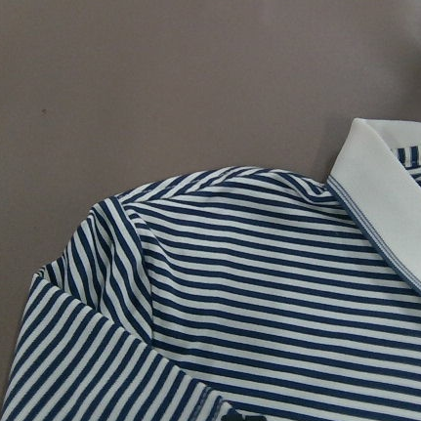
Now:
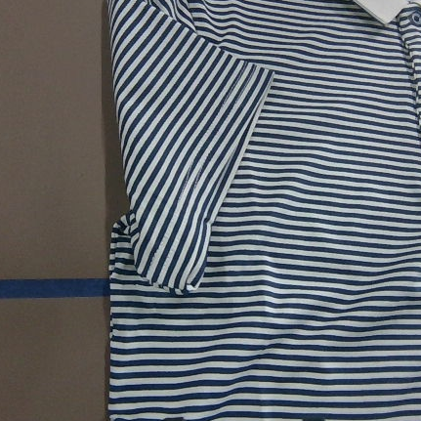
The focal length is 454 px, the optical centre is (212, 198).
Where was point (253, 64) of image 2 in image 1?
[228, 405]
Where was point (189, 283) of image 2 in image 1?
out of view
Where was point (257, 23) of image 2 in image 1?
[253, 318]
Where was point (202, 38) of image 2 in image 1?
[155, 354]
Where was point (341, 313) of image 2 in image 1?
out of view
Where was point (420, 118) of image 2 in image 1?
out of view
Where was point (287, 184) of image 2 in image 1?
out of view
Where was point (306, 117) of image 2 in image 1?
out of view
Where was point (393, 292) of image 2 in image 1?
out of view
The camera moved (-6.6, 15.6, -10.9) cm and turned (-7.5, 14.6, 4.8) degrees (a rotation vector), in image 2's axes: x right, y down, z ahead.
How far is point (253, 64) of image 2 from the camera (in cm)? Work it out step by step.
In image 1: (228, 405)
Lens distortion: small
Without the rotation = (228, 405) rotated by (7.5, -14.6, -4.8) degrees = (127, 343)
Disparity in y = 343 - 64 = 279 px
Pixels from centre = 343 - 198 = 145 px
Depth = (focal length × move down - pixels from centre × move ahead) / disparity = (454 × 15.6 - 145 × (-10.9)) / 279 = (7082.4 - (-1580.5)) / 279 = 8662.9 / 279 = 31.0 cm
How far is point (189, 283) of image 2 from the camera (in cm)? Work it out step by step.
In image 1: out of view, so can't triangulate
Estimated depth ≈ 25.0 cm
